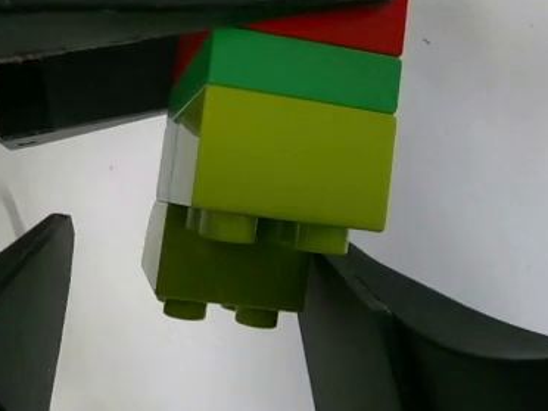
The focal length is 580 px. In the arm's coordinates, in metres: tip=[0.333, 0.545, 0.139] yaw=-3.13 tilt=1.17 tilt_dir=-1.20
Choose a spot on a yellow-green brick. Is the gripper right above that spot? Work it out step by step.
Yellow-green brick: pixel (257, 153)
Going straight down, the gripper lands at: (389, 235)
Gap right in the picture: about 0.049 m, after correcting for the viewing angle (in raw pixels, the point is left of the landing spot)
Gap up in the picture: about 0.008 m
Picture right, in the arm's axes = (cos(yaw), sin(yaw)) = (cos(-3.13), sin(-3.13)) = (-1.000, -0.012)
Picture up, in the arm's axes = (-sin(yaw), cos(yaw)) = (0.012, -1.000)
Move = gap right * picture right + gap up * picture up = 0.049 * (-1.000, -0.012) + 0.008 * (0.012, -1.000) = (-0.049, -0.009) m
New position = tip + move = (0.333, 0.545) + (-0.049, -0.009) = (0.284, 0.536) m
Length of the move = sqrt((-0.049)^2 + (-0.009)^2) = 0.050 m
Lined up (within 0.02 m)? 0.050 >= 0.02, so no
